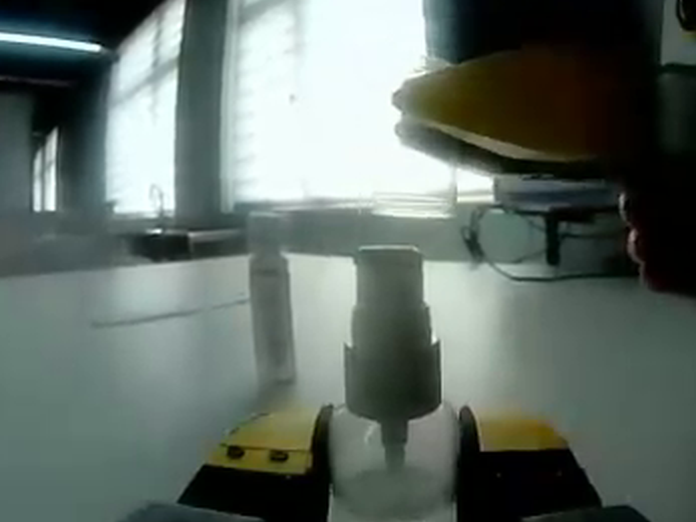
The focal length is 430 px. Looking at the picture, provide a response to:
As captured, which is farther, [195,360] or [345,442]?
[195,360]

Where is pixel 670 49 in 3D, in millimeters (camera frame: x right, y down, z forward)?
(140, -90, 130)

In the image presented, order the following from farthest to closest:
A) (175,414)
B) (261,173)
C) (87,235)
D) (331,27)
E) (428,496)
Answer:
(261,173) → (331,27) → (87,235) → (175,414) → (428,496)

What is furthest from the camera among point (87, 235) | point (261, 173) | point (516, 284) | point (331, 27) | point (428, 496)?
point (261, 173)

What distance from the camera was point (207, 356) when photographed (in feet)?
1.22

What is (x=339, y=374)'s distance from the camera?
322 mm

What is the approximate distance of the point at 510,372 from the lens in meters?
0.30

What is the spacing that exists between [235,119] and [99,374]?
2.12 m

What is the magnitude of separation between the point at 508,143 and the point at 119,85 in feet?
14.00

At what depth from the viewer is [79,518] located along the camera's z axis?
0.13 meters

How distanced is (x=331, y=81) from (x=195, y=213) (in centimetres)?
129.2

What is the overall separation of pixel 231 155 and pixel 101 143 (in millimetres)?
2445

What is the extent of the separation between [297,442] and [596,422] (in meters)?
0.19

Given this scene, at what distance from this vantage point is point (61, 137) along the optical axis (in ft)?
13.41

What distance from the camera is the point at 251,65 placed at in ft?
6.81

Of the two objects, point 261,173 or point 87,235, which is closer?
point 87,235

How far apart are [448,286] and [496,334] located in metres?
0.33

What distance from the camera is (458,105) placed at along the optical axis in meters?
0.09

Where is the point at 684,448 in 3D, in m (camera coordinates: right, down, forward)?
(0.161, 0.097, 0.146)

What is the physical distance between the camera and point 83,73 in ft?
12.02

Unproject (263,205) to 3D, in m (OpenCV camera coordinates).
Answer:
(-0.418, -0.269, 2.079)

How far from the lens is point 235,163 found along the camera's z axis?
2.22 metres

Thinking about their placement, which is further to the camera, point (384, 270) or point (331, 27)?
point (331, 27)
